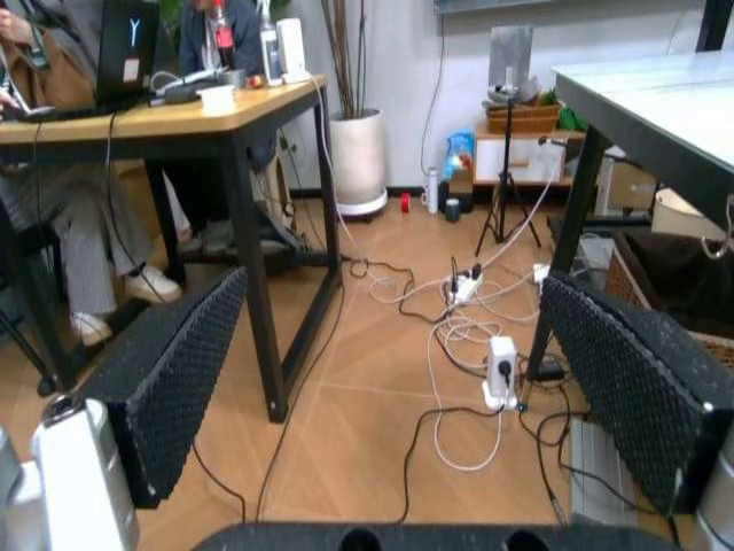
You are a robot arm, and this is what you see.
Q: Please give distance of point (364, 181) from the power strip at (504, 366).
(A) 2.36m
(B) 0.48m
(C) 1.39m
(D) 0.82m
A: C
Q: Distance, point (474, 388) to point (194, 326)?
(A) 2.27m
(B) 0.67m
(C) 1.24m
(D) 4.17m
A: C
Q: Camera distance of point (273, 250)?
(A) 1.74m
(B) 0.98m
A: A
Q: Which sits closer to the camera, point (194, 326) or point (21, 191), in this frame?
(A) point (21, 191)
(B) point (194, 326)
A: B
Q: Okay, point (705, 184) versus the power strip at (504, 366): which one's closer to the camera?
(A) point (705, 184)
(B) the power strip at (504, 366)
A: A
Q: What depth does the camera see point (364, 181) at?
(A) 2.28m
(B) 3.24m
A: A
